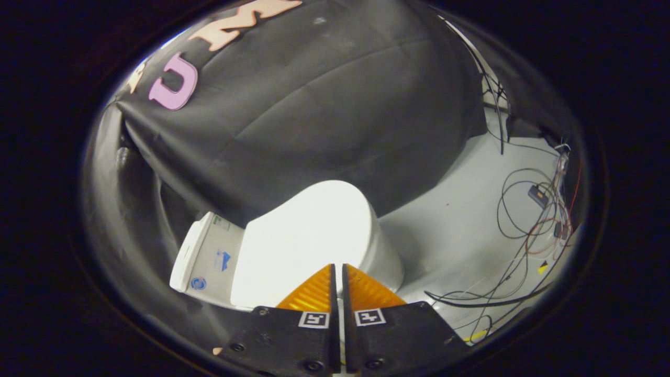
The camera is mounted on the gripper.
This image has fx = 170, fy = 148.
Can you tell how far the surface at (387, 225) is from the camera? Around 0.562m
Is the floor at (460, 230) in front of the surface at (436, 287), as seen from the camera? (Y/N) N
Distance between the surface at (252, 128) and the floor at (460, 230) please Around 0.618m
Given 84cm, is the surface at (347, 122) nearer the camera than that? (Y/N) Y
